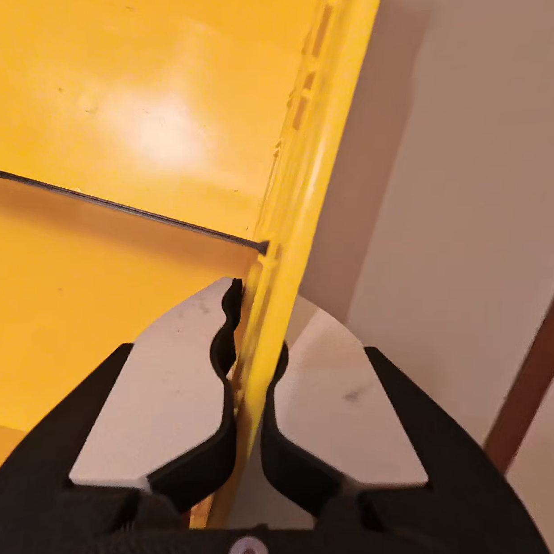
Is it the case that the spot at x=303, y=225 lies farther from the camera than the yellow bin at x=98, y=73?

Nope.

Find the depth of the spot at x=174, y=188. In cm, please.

17.4 centimetres.

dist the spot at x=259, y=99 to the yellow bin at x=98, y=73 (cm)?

7.7 centimetres.

